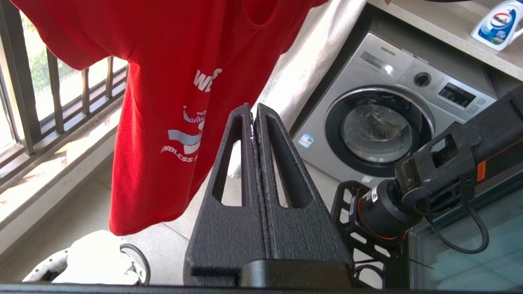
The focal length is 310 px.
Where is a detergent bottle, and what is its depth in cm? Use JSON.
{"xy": [499, 23], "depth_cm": 118.6}
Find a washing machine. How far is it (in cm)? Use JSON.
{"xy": [378, 114], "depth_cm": 145.9}
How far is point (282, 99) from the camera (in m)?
0.847
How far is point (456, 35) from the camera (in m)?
1.211
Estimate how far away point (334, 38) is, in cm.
69.8
